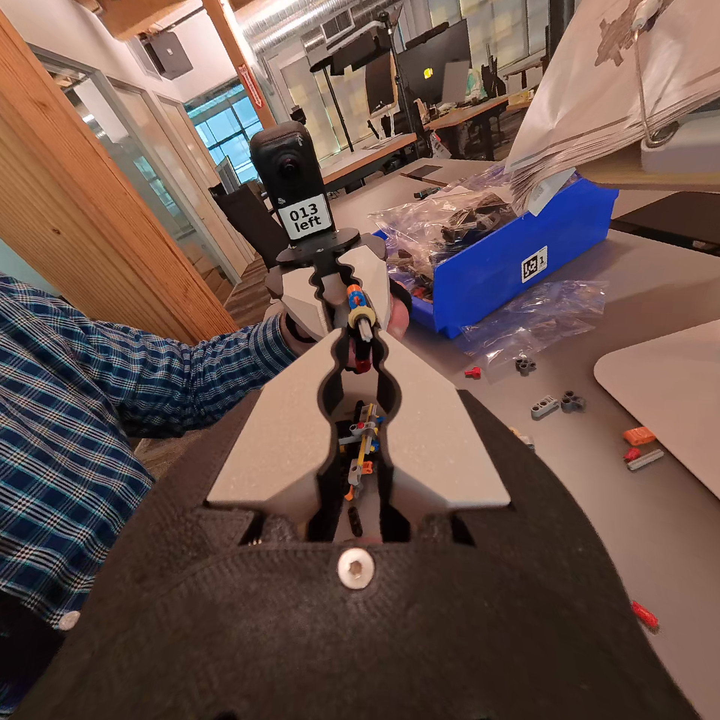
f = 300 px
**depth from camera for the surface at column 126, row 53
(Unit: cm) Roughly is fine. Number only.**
375

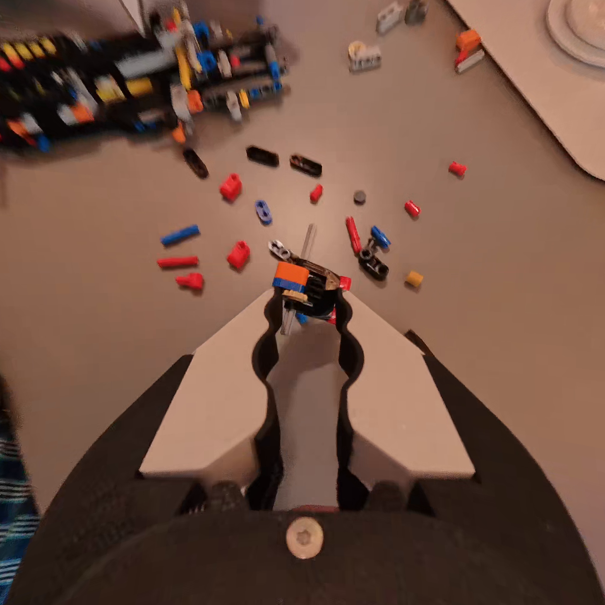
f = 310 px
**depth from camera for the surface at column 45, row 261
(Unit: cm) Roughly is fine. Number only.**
20

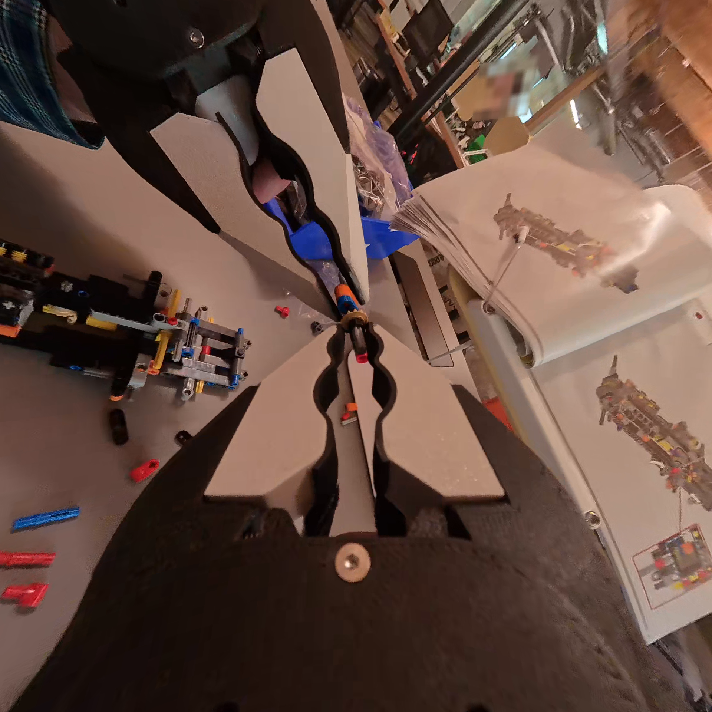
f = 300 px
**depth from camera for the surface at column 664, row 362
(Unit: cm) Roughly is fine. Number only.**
27

